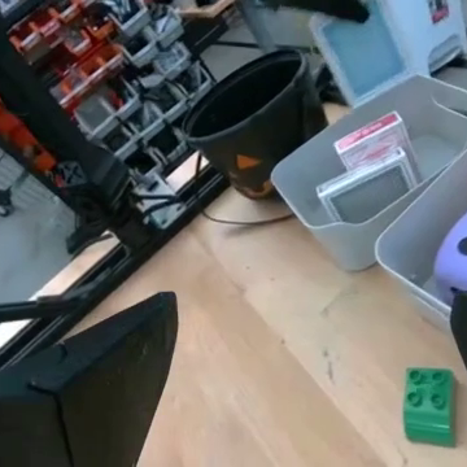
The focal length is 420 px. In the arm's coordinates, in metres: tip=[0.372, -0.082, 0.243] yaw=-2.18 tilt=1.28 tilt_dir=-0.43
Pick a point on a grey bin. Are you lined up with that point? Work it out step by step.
Grey bin: pixel (443, 129)
Spot straight below the gripper: below the image
Offset right in the image: about 0.086 m
Offset up in the image: about 0.354 m
Image right, in the arm's axes = (cos(yaw), sin(yaw)) = (cos(-2.18), sin(-2.18)) = (-0.572, -0.820)
Image up, in the arm's axes = (-sin(yaw), cos(yaw)) = (0.820, -0.572)
Move = offset right * image right + offset up * image up = 0.086 * (-0.572, -0.820) + 0.354 * (0.820, -0.572) = (0.241, -0.273) m
Target = tip + move = (0.372, -0.082) + (0.241, -0.273) = (0.613, -0.355) m
Length of the move = sqrt(0.241^2 + (-0.273)^2) = 0.364 m
Lined up (within 0.02 m)? 0.364 >= 0.02, so no
